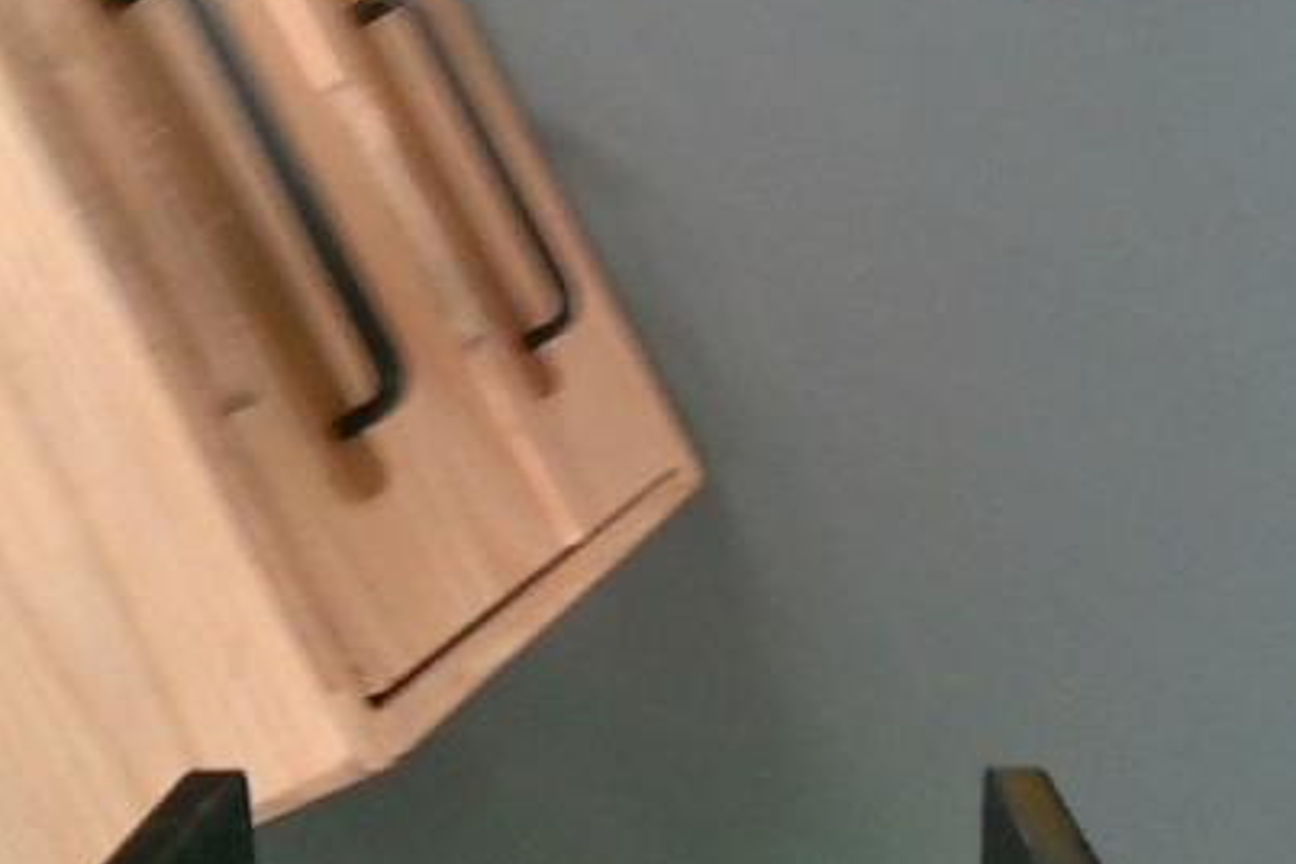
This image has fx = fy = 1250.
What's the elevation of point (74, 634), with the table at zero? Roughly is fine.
13 inches

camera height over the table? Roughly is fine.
24 inches

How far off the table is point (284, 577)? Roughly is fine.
13 inches

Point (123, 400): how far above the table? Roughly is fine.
13 inches

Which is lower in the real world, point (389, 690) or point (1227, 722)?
Point (1227, 722)

